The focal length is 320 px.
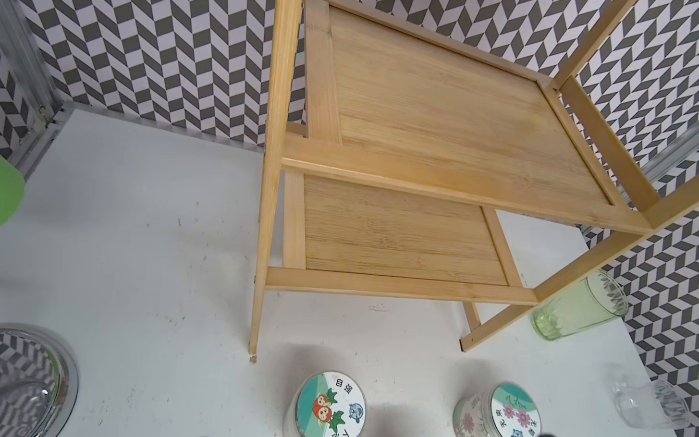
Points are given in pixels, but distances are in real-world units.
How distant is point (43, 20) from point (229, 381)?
1.758 ft

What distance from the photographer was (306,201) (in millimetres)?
379

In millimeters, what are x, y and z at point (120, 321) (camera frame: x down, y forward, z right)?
(121, 393, -281)

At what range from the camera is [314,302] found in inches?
19.14

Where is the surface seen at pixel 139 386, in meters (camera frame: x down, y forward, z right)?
(0.183, 0.357, -0.241)

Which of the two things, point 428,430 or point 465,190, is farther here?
point 428,430

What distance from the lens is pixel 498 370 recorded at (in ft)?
1.68

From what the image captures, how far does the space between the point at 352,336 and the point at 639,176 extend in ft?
1.24

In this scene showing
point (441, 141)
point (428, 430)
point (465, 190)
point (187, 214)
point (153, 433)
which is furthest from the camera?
point (187, 214)

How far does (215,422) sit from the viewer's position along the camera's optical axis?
1.168ft

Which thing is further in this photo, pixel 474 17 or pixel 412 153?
pixel 474 17

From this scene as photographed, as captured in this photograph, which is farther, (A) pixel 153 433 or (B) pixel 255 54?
(B) pixel 255 54

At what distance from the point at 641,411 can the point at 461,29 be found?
2.201 feet

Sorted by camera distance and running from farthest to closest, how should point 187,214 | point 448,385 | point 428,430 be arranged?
point 187,214 > point 448,385 > point 428,430

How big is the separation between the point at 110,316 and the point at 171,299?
67 mm

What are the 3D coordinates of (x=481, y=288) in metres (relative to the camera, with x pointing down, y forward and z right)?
(0.079, 0.370, 0.156)

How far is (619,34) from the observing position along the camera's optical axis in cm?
55.9

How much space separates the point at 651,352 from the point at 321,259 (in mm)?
808

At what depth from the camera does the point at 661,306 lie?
672 mm

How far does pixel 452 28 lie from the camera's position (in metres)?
0.54

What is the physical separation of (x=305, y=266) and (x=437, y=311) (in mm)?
321

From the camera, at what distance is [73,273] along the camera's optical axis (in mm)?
412

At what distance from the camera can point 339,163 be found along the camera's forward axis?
21.2 cm
